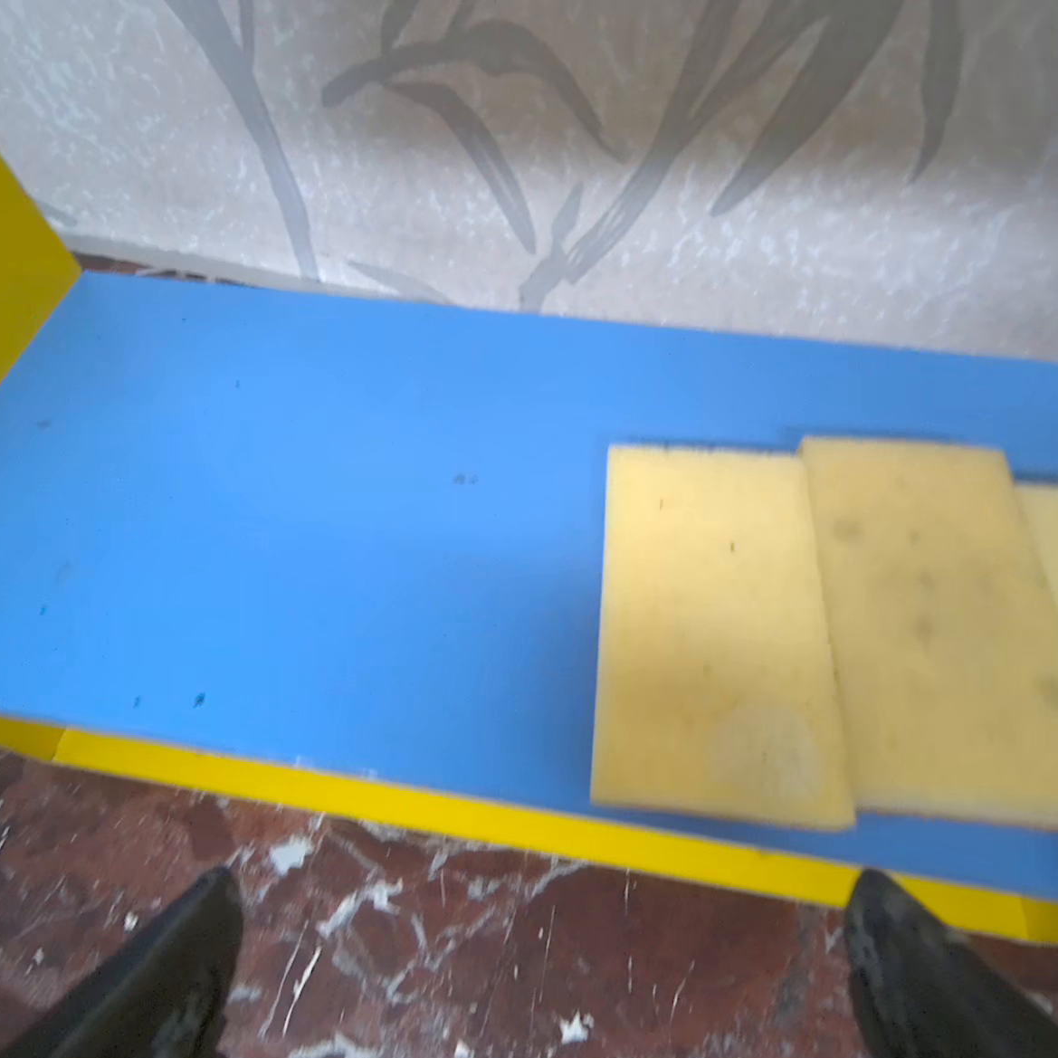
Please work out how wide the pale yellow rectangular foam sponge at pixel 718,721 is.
7.0 cm

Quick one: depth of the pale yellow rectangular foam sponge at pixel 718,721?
17.8 cm

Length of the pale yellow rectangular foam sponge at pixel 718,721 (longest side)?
11.5 cm

